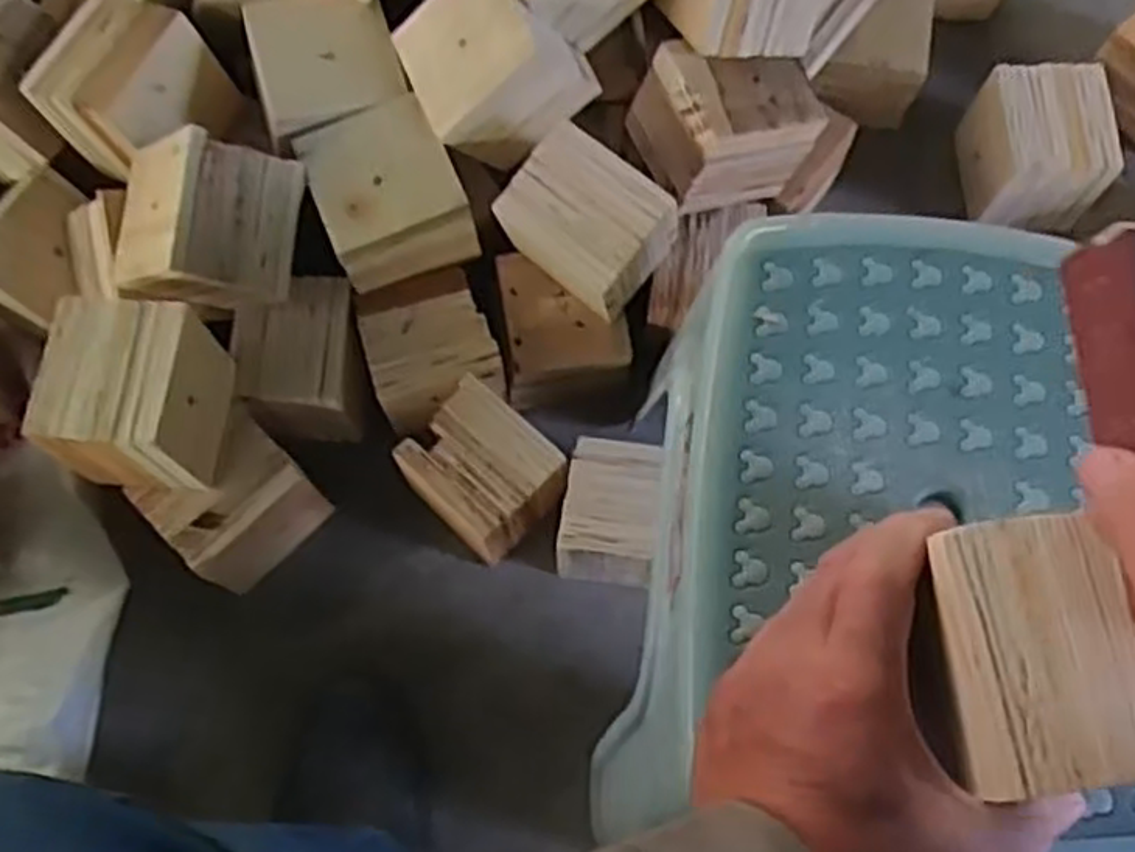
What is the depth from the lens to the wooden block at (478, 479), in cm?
73.5
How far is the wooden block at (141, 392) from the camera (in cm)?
66.4
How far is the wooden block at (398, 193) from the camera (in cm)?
71.9
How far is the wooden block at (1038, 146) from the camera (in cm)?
81.7
